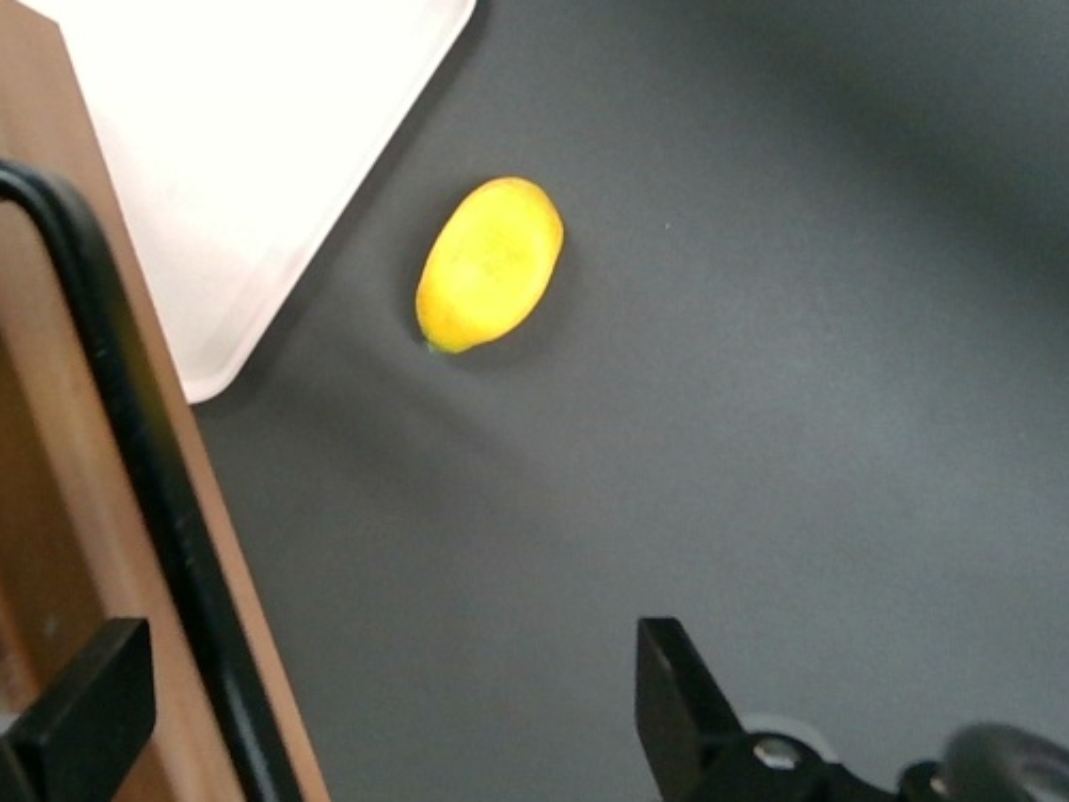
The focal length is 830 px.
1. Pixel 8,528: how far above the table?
About 10.2 inches
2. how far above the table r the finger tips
About 10.2 inches
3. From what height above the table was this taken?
About 15.9 inches
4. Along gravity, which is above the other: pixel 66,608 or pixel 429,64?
Pixel 66,608
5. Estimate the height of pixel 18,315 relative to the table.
About 9.0 inches
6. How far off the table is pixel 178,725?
About 9.3 inches
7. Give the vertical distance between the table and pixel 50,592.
About 10.1 inches
